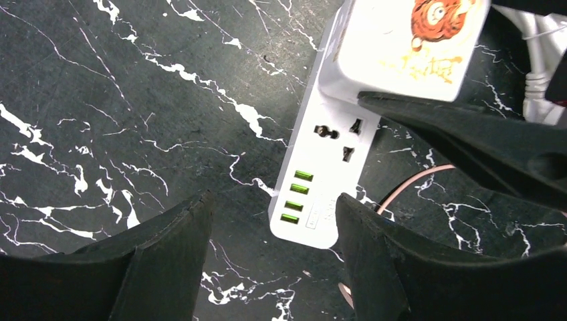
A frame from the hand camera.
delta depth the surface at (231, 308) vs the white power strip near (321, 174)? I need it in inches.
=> 1.9in
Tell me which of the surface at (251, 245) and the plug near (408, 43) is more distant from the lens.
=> The surface at (251, 245)
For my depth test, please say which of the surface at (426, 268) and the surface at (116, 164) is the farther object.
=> The surface at (116, 164)
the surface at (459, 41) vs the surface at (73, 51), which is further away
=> The surface at (73, 51)
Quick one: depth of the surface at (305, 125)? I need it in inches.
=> 7.2in
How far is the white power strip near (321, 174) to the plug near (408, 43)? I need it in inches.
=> 3.7in
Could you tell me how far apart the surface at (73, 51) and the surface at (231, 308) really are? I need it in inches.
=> 9.0in
